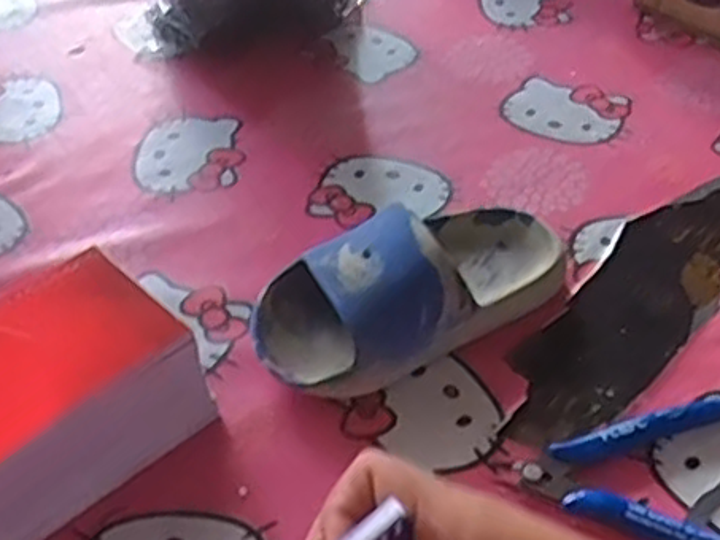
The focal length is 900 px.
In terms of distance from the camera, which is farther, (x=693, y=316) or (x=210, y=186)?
(x=210, y=186)

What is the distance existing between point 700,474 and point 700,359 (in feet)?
0.228

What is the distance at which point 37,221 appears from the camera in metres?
0.542

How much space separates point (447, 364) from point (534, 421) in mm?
52

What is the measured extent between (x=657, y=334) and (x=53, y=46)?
0.488 meters

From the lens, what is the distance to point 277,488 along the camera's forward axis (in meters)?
0.413

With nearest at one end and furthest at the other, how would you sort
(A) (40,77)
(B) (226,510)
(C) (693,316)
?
(B) (226,510) → (C) (693,316) → (A) (40,77)

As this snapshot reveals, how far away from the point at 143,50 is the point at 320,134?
6.88 inches

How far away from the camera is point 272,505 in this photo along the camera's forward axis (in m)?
0.406

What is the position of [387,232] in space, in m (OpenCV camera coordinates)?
(0.014, -0.019, 0.456)

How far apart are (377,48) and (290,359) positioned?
320 mm

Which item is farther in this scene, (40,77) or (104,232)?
(40,77)

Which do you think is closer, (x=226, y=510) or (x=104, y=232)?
(x=226, y=510)

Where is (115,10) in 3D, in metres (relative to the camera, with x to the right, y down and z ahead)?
(-0.199, -0.211, 0.724)

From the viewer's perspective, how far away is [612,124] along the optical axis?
0.616 m

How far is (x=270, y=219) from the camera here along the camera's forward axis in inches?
21.62

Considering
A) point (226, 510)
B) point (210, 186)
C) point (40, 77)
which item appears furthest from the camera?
point (40, 77)

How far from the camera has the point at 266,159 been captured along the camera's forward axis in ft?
1.923

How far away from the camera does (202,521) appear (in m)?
0.401

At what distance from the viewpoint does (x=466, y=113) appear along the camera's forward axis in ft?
2.056

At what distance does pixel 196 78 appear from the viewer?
65.9 centimetres

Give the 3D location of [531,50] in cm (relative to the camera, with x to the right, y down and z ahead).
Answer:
(12.7, -16.4, 67.6)

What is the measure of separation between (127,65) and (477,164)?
27.6 cm
